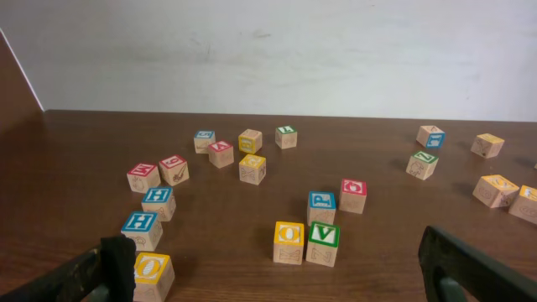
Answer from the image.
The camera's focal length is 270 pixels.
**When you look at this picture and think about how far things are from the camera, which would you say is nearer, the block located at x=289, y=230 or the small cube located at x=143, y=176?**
The block.

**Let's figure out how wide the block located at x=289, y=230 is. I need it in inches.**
1.1 in.

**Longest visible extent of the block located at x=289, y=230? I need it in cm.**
4.1 cm.

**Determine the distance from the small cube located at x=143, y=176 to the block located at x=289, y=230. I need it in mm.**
210 mm.

